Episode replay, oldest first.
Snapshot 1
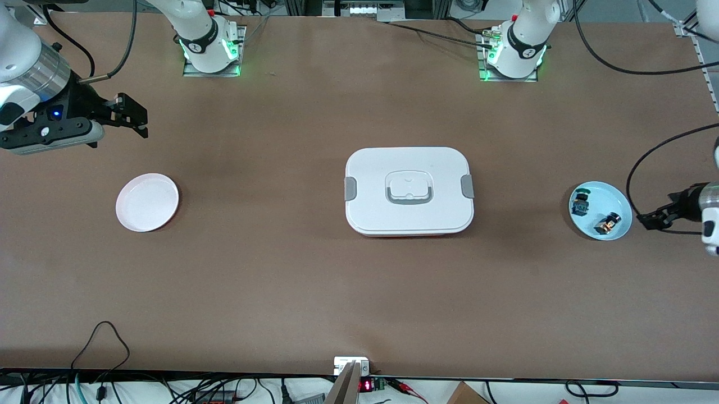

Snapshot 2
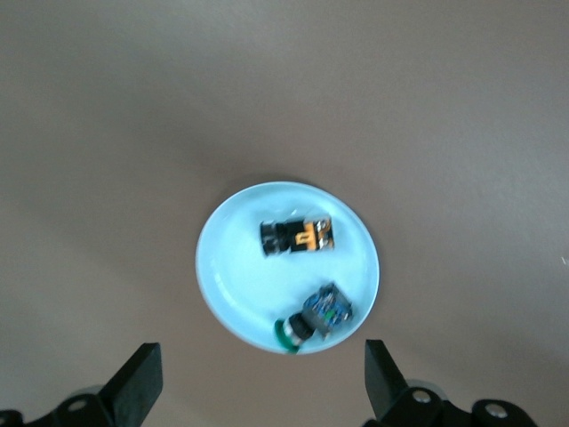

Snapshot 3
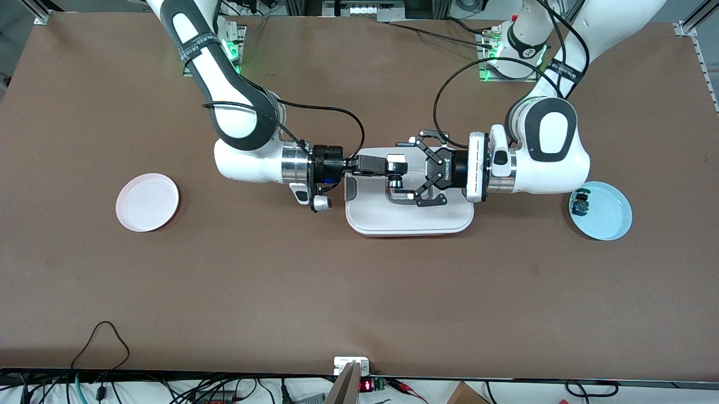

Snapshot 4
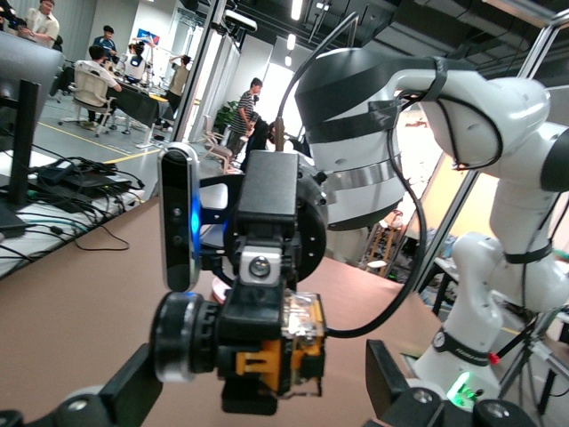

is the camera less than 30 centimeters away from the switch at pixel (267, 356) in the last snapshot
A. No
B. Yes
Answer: B.
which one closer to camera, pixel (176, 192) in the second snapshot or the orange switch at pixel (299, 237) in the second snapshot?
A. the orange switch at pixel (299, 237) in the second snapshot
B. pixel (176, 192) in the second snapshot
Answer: A.
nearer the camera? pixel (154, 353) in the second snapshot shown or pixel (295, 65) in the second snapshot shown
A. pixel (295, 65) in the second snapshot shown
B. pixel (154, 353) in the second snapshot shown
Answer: B.
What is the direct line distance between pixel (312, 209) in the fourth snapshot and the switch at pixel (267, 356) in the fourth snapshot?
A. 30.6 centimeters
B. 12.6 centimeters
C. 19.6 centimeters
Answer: B.
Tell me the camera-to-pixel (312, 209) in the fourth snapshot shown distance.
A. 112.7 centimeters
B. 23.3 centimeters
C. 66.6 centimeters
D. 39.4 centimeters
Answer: B.
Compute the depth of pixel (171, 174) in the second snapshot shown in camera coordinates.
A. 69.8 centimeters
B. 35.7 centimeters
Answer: B.
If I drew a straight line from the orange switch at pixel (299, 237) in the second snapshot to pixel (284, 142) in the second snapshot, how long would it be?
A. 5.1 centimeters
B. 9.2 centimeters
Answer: B.
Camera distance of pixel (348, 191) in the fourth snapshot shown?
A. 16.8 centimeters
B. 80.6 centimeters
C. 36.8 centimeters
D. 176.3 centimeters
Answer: C.
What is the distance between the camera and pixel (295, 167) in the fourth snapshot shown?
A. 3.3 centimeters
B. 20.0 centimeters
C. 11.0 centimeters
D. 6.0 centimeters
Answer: B.
